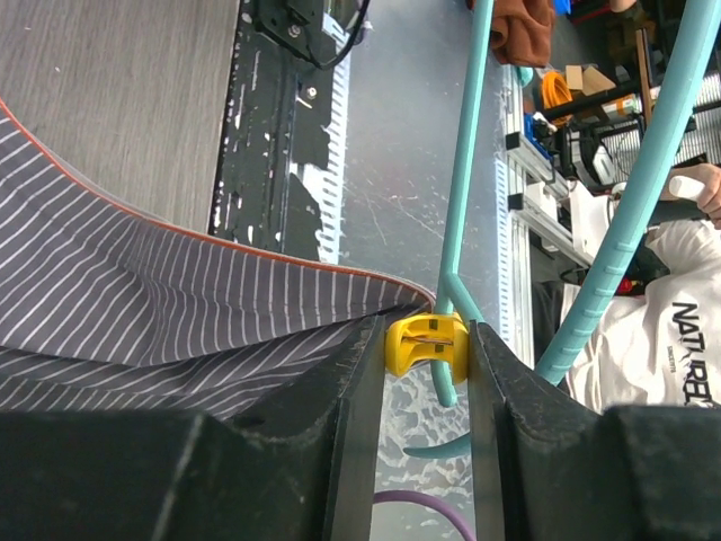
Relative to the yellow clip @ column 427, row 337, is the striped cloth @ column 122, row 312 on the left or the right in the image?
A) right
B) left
B) left
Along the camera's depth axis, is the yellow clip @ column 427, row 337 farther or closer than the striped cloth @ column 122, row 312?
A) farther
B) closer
B) closer
